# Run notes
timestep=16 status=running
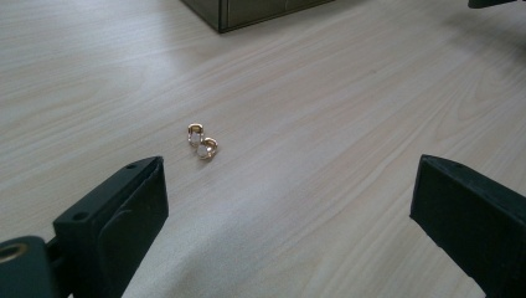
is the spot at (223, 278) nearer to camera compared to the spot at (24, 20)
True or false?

True.

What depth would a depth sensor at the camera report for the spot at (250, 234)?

14.3cm.

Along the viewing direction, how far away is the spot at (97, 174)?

15.1cm.

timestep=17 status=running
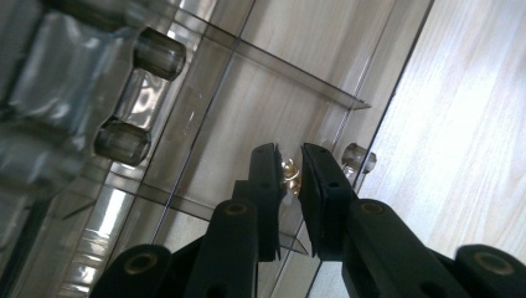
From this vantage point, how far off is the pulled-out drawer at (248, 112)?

13.0cm.

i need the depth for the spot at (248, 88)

12.9cm.

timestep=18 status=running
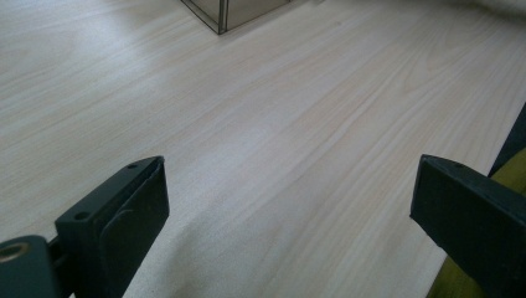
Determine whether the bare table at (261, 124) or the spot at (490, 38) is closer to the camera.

The bare table at (261, 124).

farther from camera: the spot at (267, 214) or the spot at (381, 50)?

The spot at (381, 50).

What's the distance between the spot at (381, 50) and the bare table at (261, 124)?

12.8cm.

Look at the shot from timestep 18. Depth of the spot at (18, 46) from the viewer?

16.6cm.

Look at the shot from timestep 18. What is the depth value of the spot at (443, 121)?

18.3cm.

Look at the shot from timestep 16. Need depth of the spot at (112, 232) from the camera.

6.3cm.

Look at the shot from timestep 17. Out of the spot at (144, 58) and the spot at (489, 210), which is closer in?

The spot at (144, 58).

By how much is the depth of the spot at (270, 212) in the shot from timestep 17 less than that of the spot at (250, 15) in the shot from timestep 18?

13.8cm.

